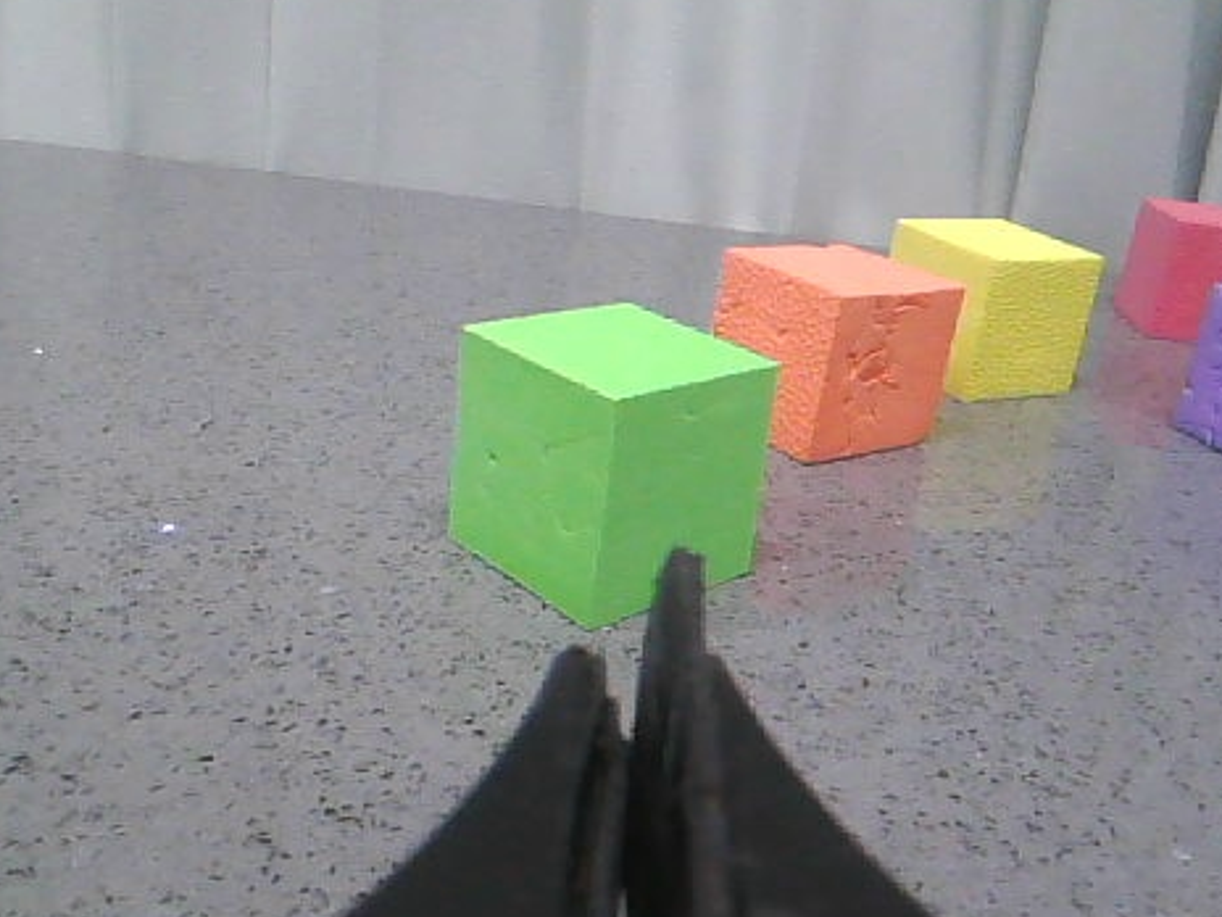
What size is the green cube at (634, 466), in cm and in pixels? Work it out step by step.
Physical size ≈ 8.2 cm
Edge pixels: (456, 454), (763, 475)
Size in the image = √((763 − 456)² + (475 − 454)²) = 308 px
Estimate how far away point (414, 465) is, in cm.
39.9
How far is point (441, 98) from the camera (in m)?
0.755
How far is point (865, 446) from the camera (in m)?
0.452
